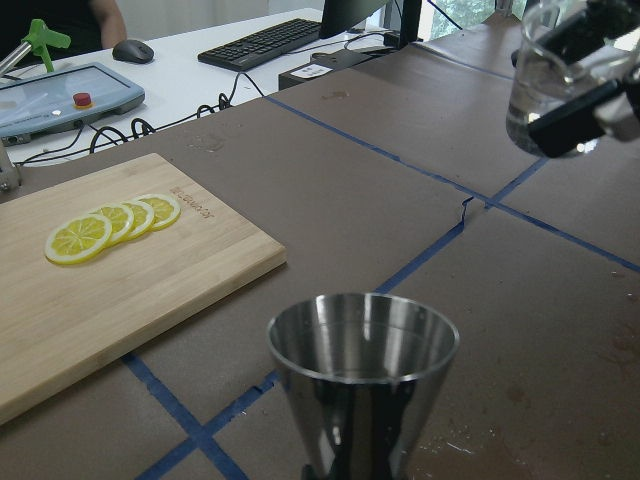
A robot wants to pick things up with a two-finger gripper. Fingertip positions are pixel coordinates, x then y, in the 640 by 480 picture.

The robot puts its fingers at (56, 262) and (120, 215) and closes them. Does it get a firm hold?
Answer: No

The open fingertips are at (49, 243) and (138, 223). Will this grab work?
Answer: No

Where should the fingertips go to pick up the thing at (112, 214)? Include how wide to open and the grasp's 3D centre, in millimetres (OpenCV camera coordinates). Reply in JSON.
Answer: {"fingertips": [[73, 212], [114, 259]], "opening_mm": 90, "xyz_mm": [-207, -7, 422]}

